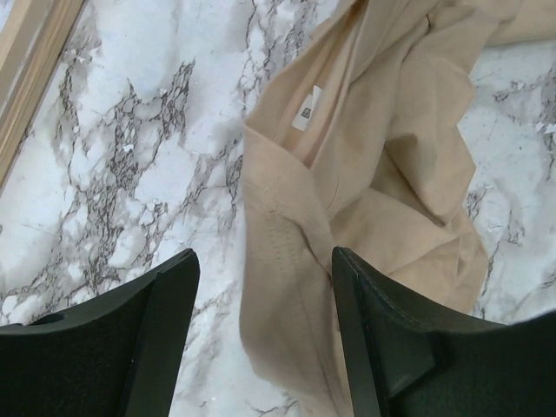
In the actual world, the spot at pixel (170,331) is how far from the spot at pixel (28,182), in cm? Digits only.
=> 26.1
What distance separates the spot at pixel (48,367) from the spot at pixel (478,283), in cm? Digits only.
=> 29.4
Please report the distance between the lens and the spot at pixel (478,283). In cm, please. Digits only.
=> 27.1
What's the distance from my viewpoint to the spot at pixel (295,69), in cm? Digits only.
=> 19.7
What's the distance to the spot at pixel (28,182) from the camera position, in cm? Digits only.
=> 28.5
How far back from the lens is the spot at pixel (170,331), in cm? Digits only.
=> 10.7
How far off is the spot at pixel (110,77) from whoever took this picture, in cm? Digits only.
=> 28.7
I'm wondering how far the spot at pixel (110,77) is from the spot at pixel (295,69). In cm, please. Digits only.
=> 18.1
